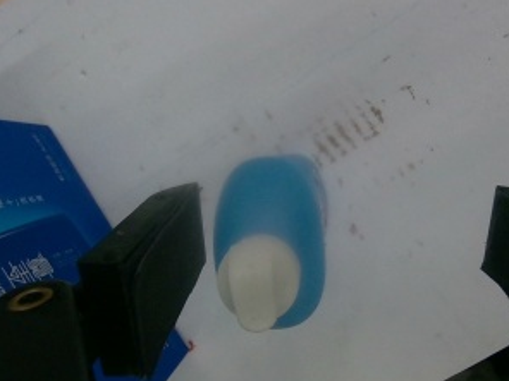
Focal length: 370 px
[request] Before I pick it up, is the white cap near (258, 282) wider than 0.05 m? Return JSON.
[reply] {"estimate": false}
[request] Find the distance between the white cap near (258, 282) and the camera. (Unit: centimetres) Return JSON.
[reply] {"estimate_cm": 13.7}
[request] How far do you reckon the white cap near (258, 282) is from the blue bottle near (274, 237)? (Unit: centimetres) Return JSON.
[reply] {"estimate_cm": 2.3}
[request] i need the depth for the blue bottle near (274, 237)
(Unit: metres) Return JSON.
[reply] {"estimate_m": 0.155}
